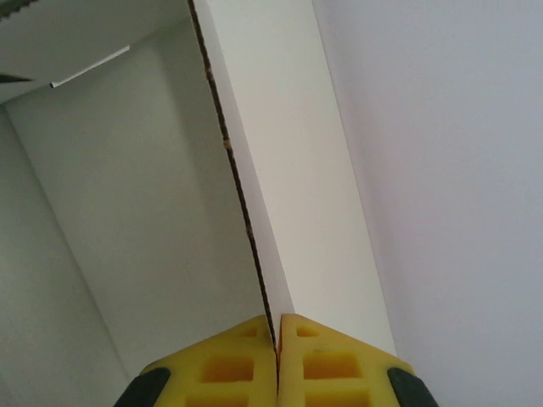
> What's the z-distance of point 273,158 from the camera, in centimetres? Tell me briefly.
Point 273,158 sits 29.1 centimetres from the camera.
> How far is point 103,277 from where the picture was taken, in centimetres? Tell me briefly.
Seen from the camera, point 103,277 lies at a depth of 15.0 centimetres.
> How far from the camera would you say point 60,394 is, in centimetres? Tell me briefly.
Point 60,394 appears at a camera distance of 13.1 centimetres.
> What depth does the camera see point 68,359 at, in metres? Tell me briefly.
In this image, the depth of point 68,359 is roughly 0.135 metres.
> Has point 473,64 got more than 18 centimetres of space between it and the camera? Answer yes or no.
Yes.
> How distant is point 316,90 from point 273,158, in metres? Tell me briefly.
Going straight from point 273,158 to point 316,90 covers 0.157 metres.
